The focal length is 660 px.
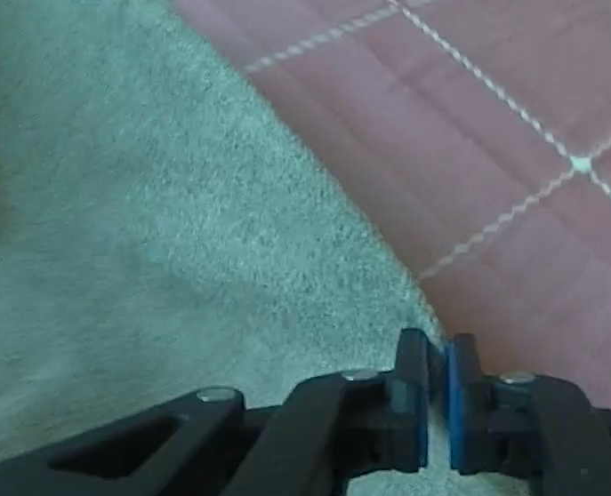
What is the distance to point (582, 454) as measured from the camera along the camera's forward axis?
0.074m

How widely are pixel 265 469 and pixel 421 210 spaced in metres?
0.261

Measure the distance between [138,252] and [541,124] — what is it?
24.9 centimetres

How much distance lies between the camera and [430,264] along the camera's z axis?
0.306 metres

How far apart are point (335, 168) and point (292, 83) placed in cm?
7.1

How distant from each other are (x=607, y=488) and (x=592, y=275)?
0.263 metres

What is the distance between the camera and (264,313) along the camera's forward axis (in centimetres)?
21.6

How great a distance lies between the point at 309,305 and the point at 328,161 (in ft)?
0.474

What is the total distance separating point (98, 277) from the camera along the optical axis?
230 mm

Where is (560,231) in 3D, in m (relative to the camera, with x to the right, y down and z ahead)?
(0.128, -0.008, 0.321)

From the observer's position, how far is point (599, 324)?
288 mm

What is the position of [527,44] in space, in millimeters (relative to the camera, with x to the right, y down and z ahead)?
(146, -137, 416)

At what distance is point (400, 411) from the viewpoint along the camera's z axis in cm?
10.3

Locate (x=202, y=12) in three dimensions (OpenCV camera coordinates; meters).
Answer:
(-0.072, -0.152, 0.418)

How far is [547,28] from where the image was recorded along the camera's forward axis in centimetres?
43.1

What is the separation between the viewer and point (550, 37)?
42.4cm

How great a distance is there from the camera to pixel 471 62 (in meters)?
0.398
